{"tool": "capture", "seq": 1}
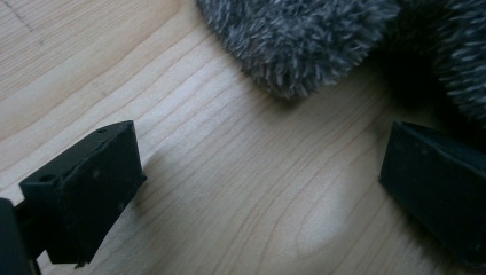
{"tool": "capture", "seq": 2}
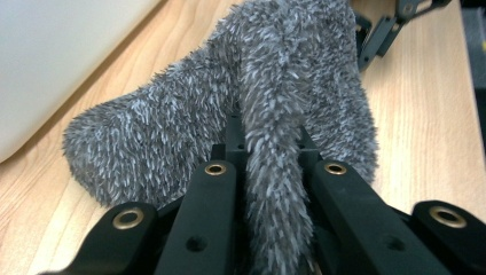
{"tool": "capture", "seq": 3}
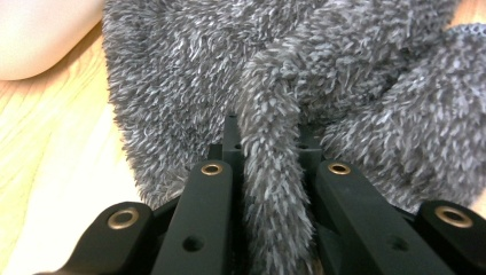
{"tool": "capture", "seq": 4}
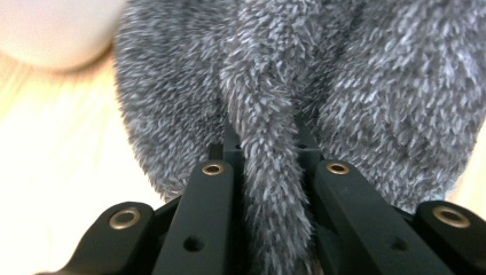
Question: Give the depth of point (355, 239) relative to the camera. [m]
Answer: 0.053 m.

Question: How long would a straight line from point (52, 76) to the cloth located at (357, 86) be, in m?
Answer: 0.176 m.

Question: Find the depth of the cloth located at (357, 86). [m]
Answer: 0.101 m.

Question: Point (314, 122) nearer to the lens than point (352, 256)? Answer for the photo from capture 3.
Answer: No.

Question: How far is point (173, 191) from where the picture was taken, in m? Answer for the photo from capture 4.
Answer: 0.103 m.

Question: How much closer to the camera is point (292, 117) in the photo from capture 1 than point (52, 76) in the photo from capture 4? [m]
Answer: 0.036 m.

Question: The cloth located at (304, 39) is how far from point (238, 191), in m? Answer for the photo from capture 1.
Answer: 0.065 m.

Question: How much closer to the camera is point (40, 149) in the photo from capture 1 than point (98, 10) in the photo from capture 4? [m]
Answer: 0.022 m.

